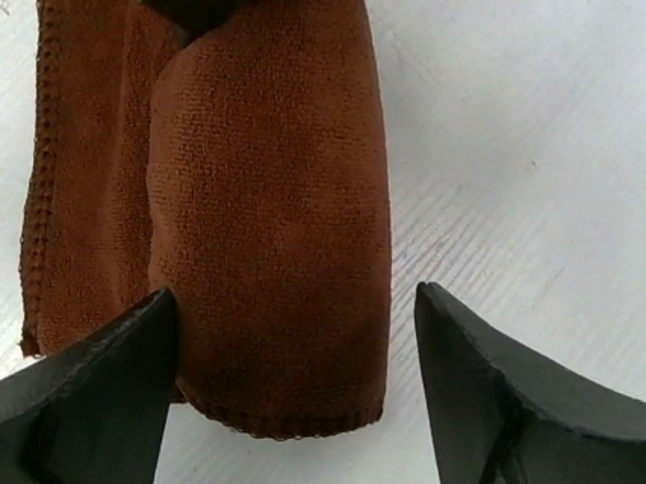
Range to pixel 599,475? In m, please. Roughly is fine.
0.06 meters
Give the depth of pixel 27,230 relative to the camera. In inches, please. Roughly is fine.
7 inches
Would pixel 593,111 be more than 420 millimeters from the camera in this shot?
Nope
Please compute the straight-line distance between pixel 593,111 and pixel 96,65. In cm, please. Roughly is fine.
17 centimeters
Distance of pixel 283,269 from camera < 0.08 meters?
Nope
